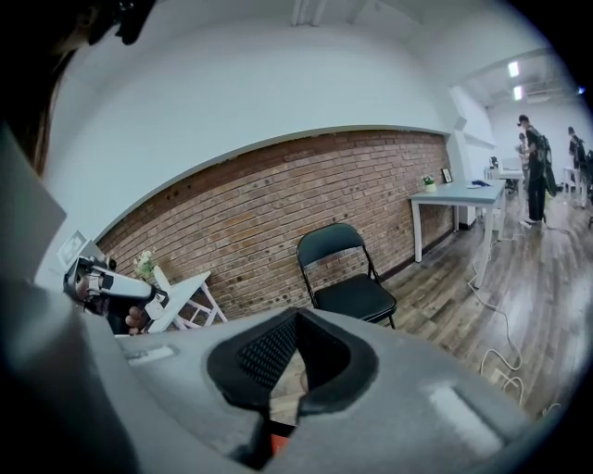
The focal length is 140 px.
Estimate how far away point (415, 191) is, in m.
1.21
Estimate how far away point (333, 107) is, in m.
0.77
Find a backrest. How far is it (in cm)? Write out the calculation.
Location: (321, 243)
Opposite edges: (297, 252), (357, 231)
Size in pixels = √((357 − 297)² + (252 − 231)²) = 64 px
True size ≈ 41.2 cm
Distance from the camera = focal length × true size / size in pixels = 140 × 41.2 / 64 = 90.1 cm
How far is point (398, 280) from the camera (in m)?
1.24
